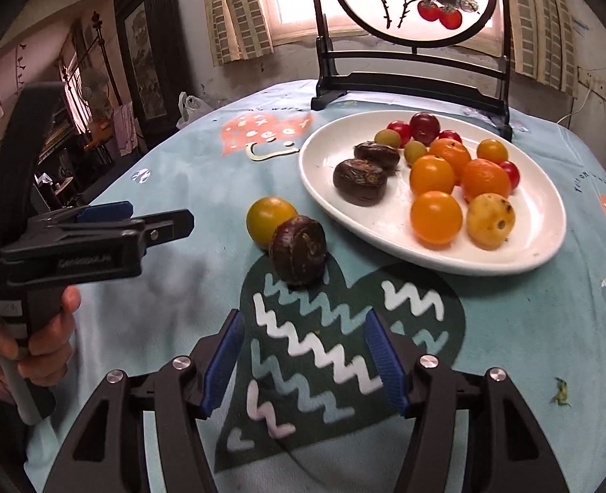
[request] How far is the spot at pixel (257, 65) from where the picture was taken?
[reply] Approximately 1.035 meters.
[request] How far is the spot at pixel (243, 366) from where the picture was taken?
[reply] Approximately 0.128 meters.
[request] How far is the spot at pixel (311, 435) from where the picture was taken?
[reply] Approximately 0.096 meters.
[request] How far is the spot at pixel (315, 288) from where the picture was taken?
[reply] Approximately 0.157 meters.
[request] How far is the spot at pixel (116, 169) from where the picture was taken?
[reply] Approximately 1.477 meters.
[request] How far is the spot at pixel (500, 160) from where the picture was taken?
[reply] Approximately 0.181 meters.
